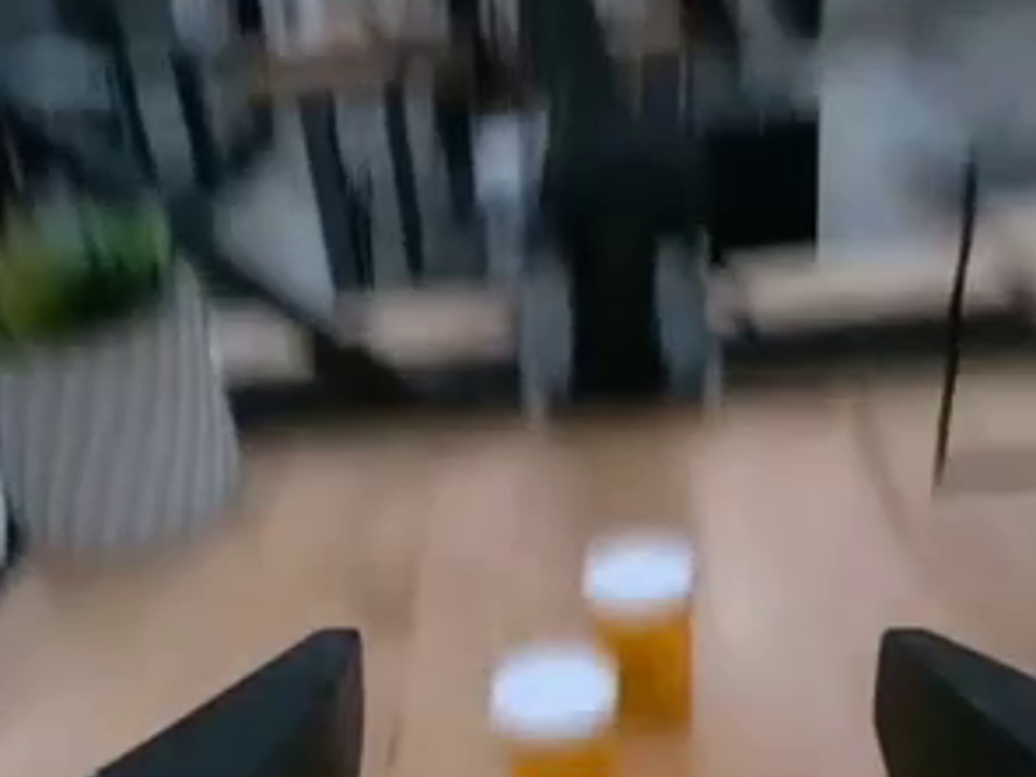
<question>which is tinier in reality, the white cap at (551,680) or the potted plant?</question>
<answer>the white cap</answer>
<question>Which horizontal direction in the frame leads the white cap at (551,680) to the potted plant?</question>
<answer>left</answer>
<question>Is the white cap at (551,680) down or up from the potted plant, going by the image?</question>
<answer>down</answer>
